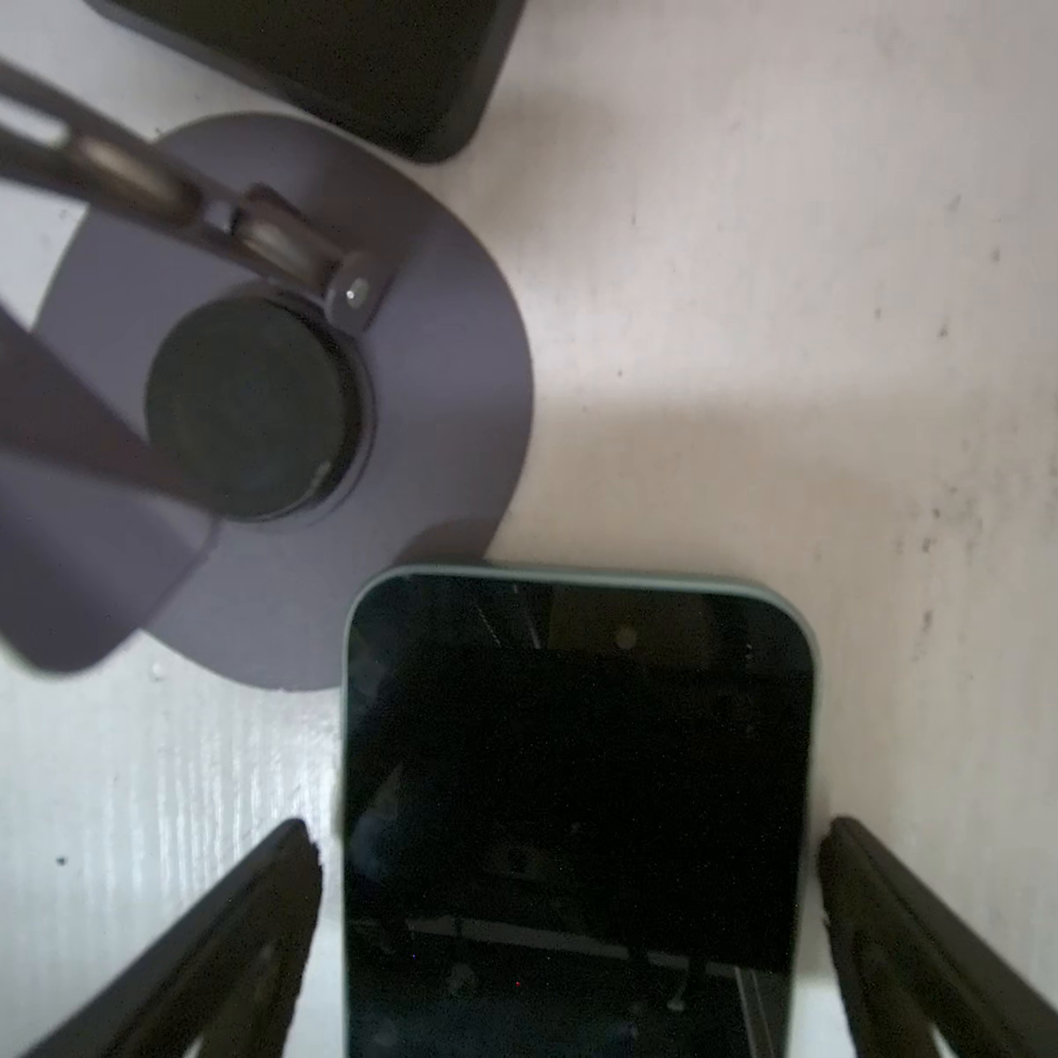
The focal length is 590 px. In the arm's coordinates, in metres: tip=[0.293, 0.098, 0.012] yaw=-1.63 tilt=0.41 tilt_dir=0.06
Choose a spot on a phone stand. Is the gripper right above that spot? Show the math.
Phone stand: at (288, 392)
Where the gripper would land: (566, 854)
Offset right in the image: about -0.045 m
Offset up in the image: about 0.068 m
Image right, in the arm's axes = (cos(yaw), sin(yaw)) = (cos(-1.63), sin(-1.63)) = (-0.059, -0.998)
Image up, in the arm's axes = (-sin(yaw), cos(yaw)) = (0.998, -0.059)
Move = offset right * image right + offset up * image up = -0.045 * (-0.059, -0.998) + 0.068 * (0.998, -0.059) = (0.071, 0.041) m
New position = tip + move = (0.293, 0.098) + (0.071, 0.041) = (0.364, 0.139) m
Distance to move = sqrt(0.071^2 + 0.041^2) = 0.082 m
Lined up (within 0.02 m)? 0.082 >= 0.02, so no
